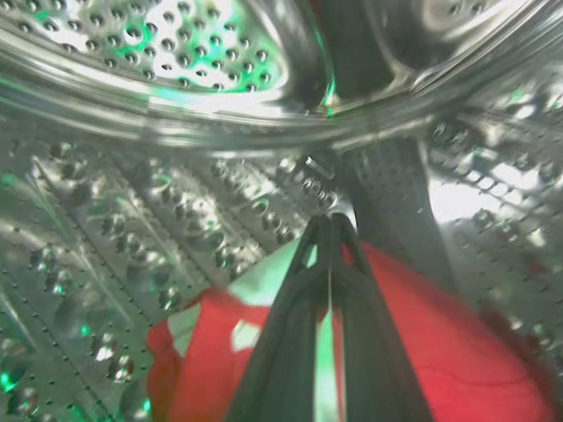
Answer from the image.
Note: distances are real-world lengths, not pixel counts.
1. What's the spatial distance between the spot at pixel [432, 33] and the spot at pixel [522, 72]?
0.076 m
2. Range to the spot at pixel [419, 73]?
0.266 m
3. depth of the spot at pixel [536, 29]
0.215 m
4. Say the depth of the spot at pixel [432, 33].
0.241 m
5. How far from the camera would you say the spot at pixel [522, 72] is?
0.226 m
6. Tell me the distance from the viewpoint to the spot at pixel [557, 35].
0.208 m
